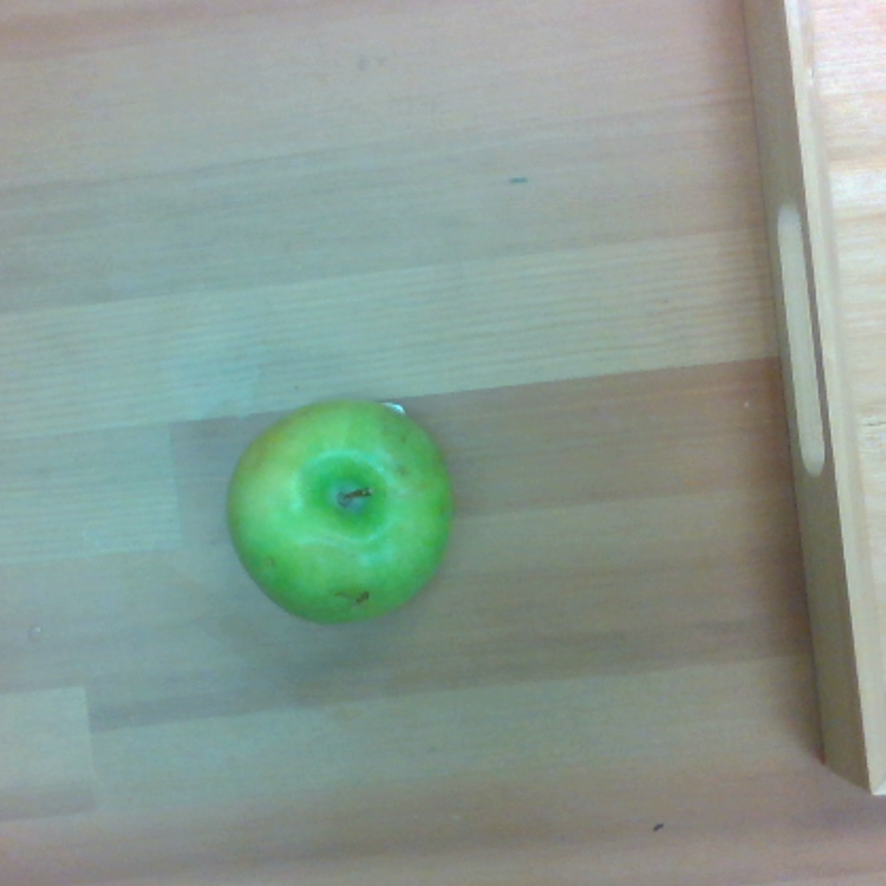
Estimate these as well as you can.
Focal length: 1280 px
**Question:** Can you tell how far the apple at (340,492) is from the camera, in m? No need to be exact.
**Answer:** 0.36 metres.

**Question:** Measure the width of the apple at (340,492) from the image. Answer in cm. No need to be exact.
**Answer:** 6 centimetres.

